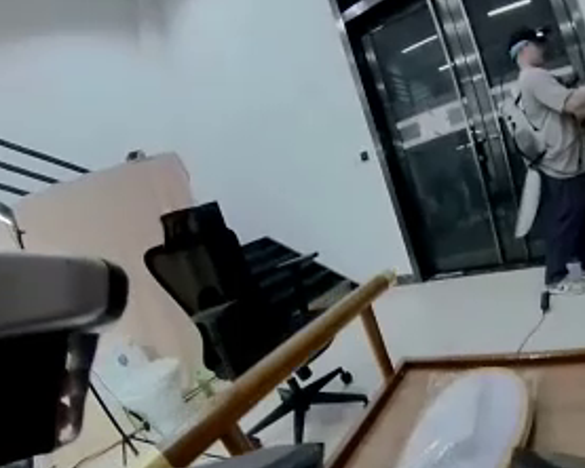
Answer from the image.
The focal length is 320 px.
Input: From this vantage point, how far off is the point at [419, 300]?
Output: 8.5 ft
Input: farther from camera: the point at [535, 304] or the point at [277, 256]?
Output: the point at [277, 256]
Input: Ranking the point at [516, 123] and the point at [138, 260] by distance from the camera, which comes out farther?
Output: the point at [138, 260]
Input: In this image, which is closer: the person at [550, 161] or the point at [184, 87]?
Output: the person at [550, 161]
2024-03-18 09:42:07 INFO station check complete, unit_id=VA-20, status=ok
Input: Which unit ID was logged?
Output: VA-20
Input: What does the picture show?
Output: A white-walled room seen at an angle, with a mesh office chair, a wooden rail, a pale oblong object on a brown surface, and someone in a cap near dark glass doors.
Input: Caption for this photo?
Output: A tilted view of a room with a black office chair and a person by glass doors.
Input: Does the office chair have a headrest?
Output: Yes, it does.
